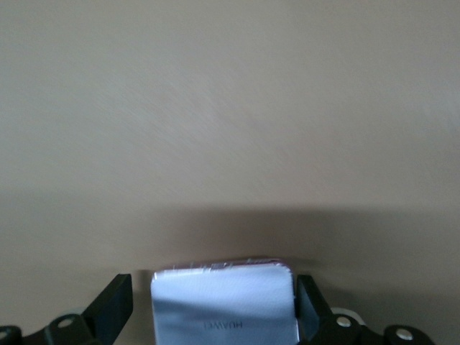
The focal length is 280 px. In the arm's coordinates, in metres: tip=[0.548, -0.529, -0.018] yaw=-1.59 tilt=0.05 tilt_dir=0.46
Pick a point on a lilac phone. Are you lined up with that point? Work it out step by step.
Lilac phone: pixel (223, 305)
Where the gripper would land: (214, 280)
Gap right in the image ≈ 0.007 m
Gap up in the image ≈ -0.003 m
Image right, in the arm's axes = (cos(yaw), sin(yaw)) = (cos(-1.59), sin(-1.59)) = (-0.019, -1.000)
Image up, in the arm's axes = (-sin(yaw), cos(yaw)) = (1.000, -0.019)
Move = gap right × image right + gap up × image up = 0.007 × (-0.019, -1.000) + (-0.003) × (1.000, -0.019) = (-0.003, -0.007) m
Goal = tip + move = (0.548, -0.529) + (-0.003, -0.007) = (0.545, -0.536) m
Length of the move = √((-0.003)² + (-0.007)²) = 0.008 m
Lined up (within 0.02 m)? 0.008 < 0.02, so yes
